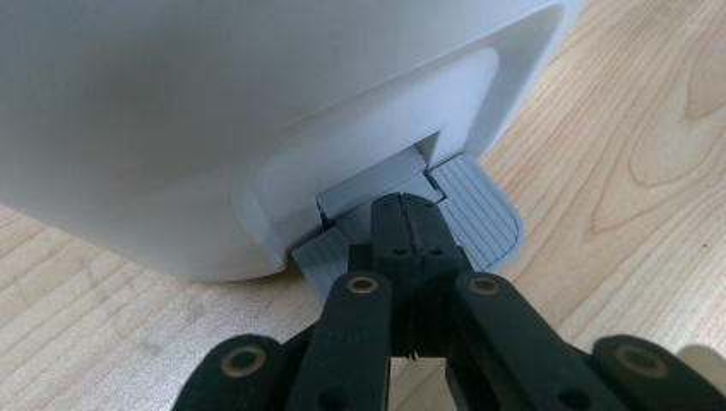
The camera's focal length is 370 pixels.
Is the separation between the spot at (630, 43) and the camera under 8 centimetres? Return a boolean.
False
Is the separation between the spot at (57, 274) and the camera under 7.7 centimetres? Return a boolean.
False
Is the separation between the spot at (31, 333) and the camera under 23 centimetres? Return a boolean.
True
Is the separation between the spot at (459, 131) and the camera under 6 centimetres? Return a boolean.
False
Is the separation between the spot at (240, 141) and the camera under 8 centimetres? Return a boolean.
True
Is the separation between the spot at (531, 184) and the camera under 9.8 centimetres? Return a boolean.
False
